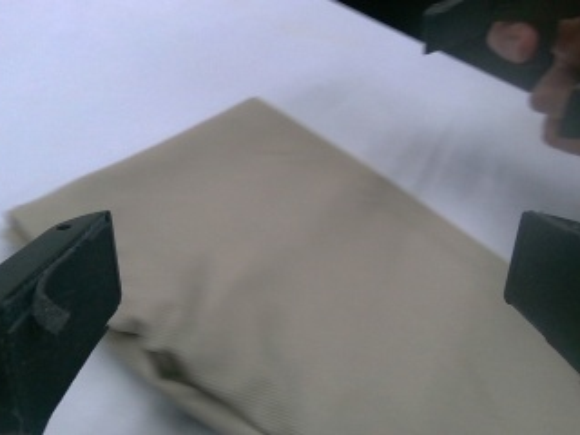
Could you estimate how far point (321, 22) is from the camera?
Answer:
43.6 cm
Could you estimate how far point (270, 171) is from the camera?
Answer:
24.4 cm
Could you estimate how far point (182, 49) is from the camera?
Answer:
31.7 cm
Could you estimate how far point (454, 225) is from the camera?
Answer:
26.3 cm
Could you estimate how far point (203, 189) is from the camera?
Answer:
21.7 cm
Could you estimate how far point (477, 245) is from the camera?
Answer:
25.6 cm
